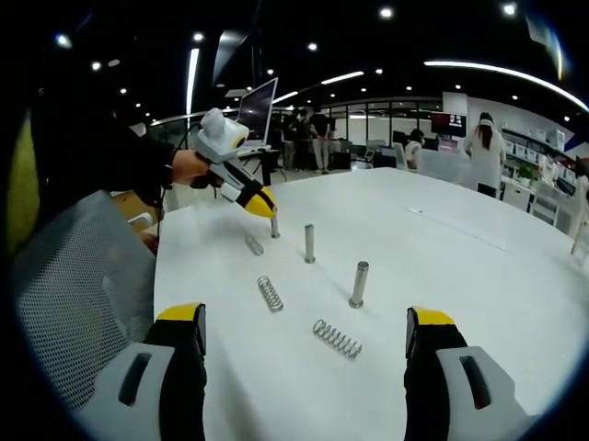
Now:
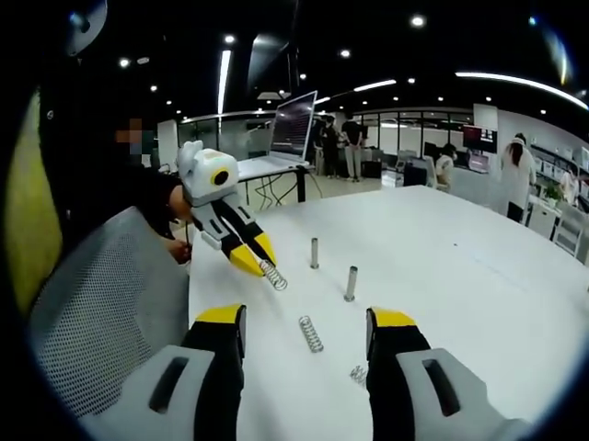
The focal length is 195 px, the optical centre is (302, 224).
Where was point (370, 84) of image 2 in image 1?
[337, 76]
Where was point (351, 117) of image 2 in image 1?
[318, 110]
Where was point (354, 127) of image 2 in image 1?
[322, 119]
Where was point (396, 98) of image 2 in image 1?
[364, 90]
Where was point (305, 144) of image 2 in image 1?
[266, 131]
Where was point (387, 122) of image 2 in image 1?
[356, 114]
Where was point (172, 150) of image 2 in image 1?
hidden
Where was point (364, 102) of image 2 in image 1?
[332, 95]
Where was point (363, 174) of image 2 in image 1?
[331, 165]
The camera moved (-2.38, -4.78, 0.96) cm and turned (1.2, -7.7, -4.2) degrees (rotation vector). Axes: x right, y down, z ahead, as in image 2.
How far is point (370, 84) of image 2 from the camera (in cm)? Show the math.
In image 1: (337, 76)
Lens distortion: too large to triangulate
Depth by eye ~ 352.9 cm
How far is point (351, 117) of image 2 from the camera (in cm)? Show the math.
In image 1: (318, 110)
Lens distortion: too large to triangulate
Depth by eye ~ 523.7 cm
